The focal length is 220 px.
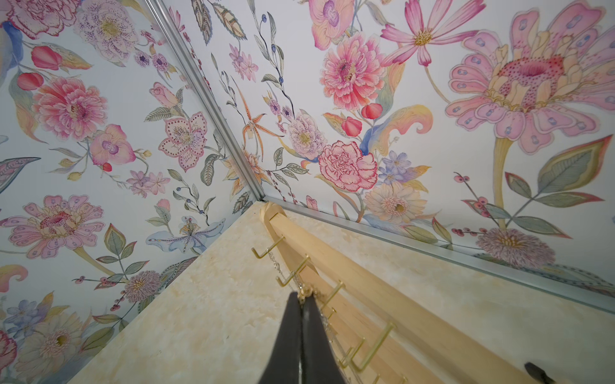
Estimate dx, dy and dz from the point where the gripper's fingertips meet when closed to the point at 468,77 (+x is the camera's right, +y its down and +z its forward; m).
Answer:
(0.207, -0.173, 0.169)

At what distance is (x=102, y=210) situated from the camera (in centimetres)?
56.1

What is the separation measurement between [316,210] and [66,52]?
27.87 inches

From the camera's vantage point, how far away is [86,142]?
1.719 feet

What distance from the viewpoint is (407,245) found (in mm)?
470

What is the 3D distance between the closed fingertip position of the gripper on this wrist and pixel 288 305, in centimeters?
1.1

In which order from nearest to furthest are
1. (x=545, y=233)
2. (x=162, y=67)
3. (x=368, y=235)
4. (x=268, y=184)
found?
(x=545, y=233) < (x=368, y=235) < (x=162, y=67) < (x=268, y=184)

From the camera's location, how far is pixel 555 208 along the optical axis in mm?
283

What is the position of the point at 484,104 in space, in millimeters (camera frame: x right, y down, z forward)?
(231, -94, 269)

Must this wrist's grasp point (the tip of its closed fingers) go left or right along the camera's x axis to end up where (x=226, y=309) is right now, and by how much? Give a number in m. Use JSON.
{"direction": "left", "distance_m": 0.173}

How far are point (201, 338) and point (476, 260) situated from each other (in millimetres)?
573

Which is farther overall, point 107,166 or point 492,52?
point 107,166

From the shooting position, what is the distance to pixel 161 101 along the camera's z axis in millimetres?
623

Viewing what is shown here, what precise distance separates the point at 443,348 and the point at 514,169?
0.300 meters

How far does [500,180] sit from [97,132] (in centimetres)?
83.3

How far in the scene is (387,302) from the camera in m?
0.131

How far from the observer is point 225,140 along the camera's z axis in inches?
29.95

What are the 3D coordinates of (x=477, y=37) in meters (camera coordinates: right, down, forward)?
(0.199, -0.153, 0.240)

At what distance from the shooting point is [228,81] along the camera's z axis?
23.42 inches

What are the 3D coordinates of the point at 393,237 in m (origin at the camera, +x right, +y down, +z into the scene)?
(0.216, 0.116, 0.498)

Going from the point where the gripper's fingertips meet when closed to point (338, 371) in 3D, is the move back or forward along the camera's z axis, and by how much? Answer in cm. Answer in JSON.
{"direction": "back", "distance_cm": 3.6}

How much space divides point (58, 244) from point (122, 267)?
146 mm

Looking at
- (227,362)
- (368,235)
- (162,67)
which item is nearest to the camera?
(227,362)

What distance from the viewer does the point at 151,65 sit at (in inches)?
23.44

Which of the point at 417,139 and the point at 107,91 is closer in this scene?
the point at 417,139

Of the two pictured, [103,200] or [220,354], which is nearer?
[220,354]

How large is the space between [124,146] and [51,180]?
0.513 ft
